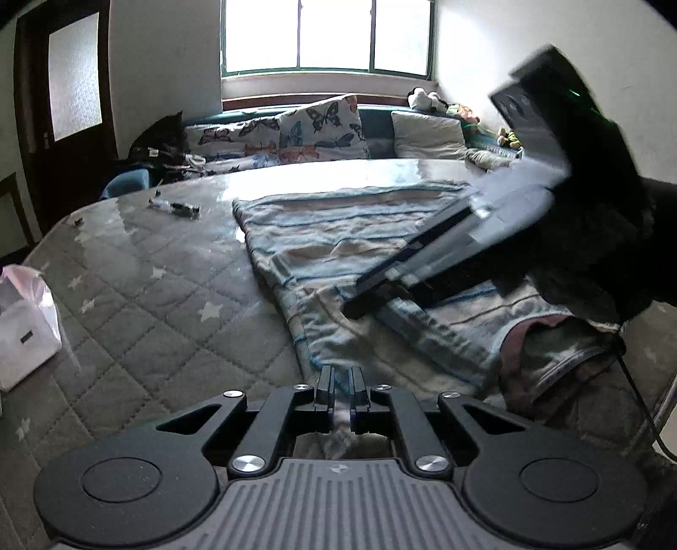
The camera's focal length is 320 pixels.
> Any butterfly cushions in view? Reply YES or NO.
YES
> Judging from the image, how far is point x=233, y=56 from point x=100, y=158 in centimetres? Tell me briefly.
Just about 146 centimeters.
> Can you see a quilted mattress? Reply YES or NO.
YES
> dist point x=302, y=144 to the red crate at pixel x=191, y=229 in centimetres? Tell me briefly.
This photo doesn't show any red crate.
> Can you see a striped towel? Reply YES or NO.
YES
